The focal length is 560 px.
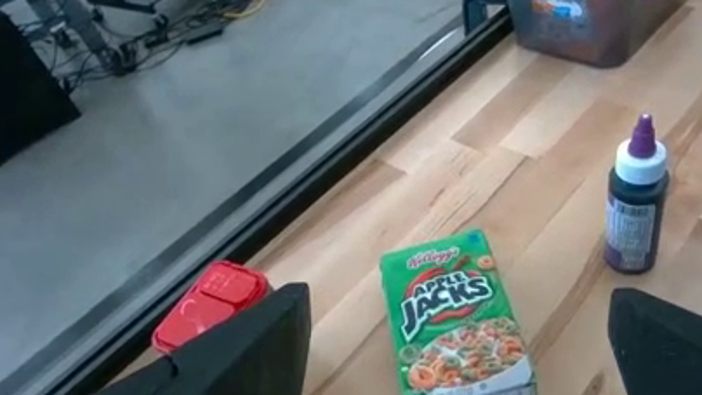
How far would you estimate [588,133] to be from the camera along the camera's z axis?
0.47 metres

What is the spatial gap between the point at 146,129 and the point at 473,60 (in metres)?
2.10

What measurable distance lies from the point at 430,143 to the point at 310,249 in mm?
149

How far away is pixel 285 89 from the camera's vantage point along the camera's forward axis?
2.37 meters

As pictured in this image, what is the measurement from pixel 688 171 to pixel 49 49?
311.2 cm

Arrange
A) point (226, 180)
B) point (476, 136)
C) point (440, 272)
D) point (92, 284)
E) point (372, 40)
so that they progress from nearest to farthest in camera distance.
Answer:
1. point (440, 272)
2. point (476, 136)
3. point (92, 284)
4. point (226, 180)
5. point (372, 40)

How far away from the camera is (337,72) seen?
236.2 centimetres

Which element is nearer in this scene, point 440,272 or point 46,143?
point 440,272

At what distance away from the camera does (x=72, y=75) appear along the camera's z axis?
9.360 ft

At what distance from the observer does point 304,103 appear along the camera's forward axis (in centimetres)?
225.8

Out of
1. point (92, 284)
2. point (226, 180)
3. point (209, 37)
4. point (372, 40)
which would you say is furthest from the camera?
point (209, 37)

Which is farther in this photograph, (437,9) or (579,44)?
(437,9)

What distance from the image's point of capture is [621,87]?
49.6 centimetres

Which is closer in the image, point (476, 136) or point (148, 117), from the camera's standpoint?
point (476, 136)

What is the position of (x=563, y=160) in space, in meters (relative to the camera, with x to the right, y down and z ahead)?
(0.177, -0.030, 0.452)

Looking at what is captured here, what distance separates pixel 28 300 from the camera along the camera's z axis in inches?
74.48

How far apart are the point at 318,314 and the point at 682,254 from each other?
0.26 m

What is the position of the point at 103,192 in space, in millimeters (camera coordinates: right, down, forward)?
(-919, -18, 2206)

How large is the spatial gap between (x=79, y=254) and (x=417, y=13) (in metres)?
1.68

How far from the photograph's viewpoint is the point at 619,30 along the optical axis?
1.636 ft

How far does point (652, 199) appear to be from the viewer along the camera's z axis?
12.32 inches

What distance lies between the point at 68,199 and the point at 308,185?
6.603ft

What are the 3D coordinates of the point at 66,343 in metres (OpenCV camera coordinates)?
(-0.816, 0.423, 1.702)
